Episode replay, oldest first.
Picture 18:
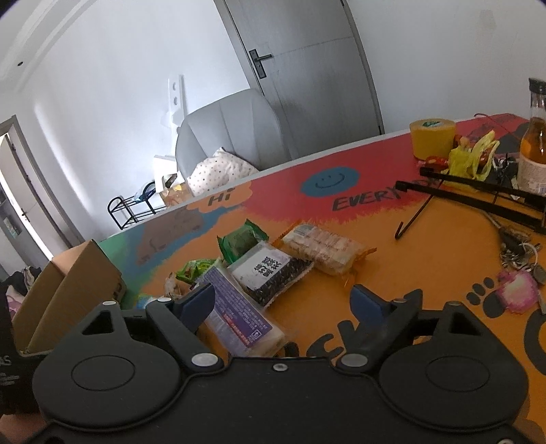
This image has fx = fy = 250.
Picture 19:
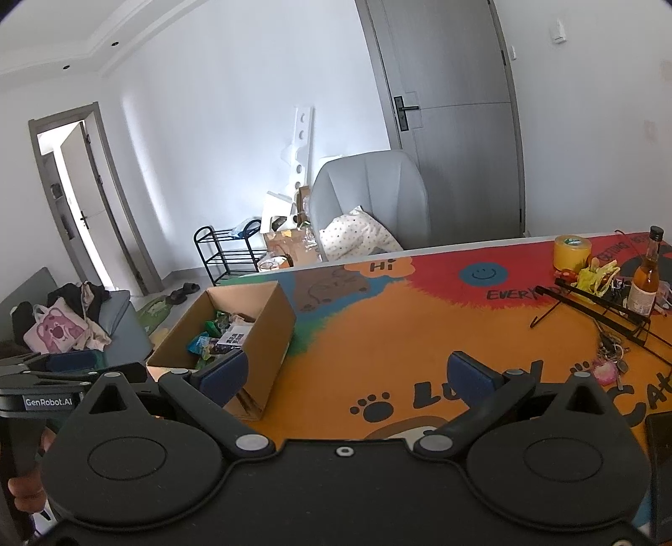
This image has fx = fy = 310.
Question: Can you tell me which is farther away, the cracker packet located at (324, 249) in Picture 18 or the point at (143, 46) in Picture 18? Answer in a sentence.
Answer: My answer is the point at (143, 46) in Picture 18.

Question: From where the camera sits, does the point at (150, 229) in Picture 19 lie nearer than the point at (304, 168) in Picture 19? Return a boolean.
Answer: false

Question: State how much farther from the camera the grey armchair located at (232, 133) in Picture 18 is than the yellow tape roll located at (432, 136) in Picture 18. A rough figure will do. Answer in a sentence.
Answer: It's 71 cm farther away.

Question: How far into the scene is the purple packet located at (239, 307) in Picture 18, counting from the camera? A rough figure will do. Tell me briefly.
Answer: Estimated at 20 cm.

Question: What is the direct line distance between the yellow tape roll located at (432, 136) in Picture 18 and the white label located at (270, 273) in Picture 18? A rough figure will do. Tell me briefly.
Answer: Around 30 cm, point to point.

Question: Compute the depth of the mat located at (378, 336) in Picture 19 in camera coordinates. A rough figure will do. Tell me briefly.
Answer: Close to 49 cm.

